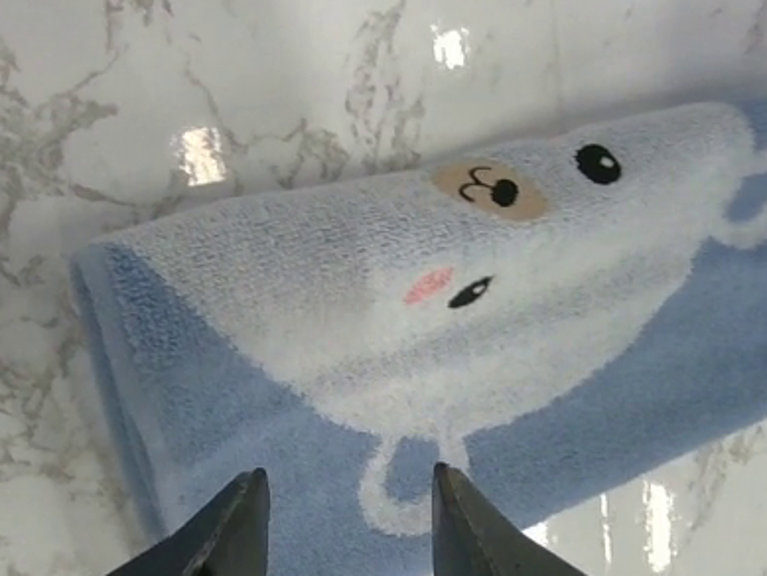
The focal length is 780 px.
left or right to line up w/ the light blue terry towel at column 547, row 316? right
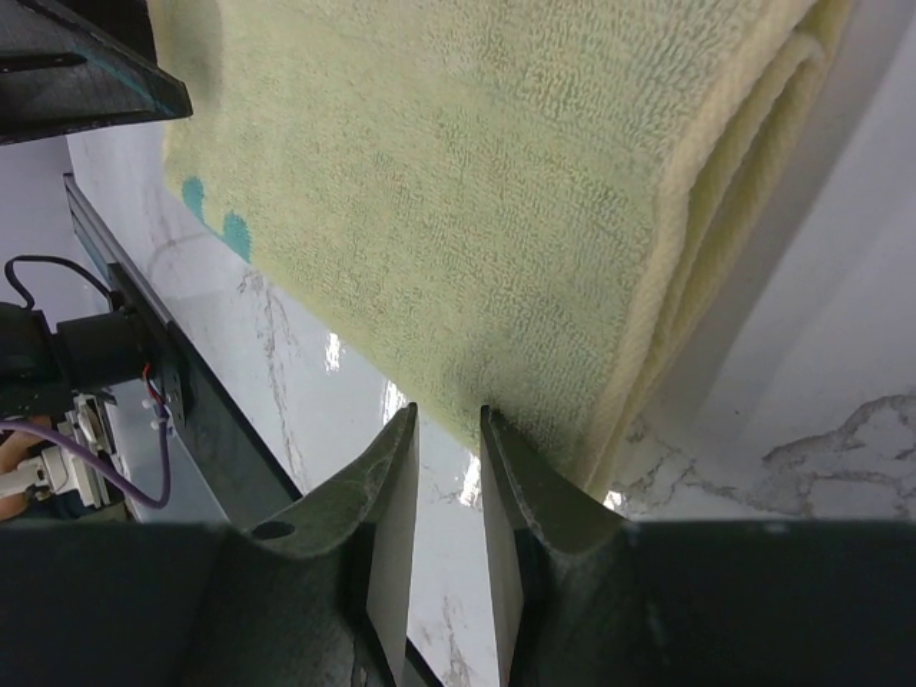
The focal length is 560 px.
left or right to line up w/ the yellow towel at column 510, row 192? right
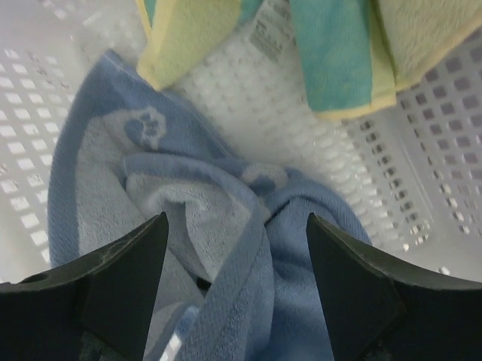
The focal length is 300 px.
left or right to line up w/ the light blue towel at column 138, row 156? left
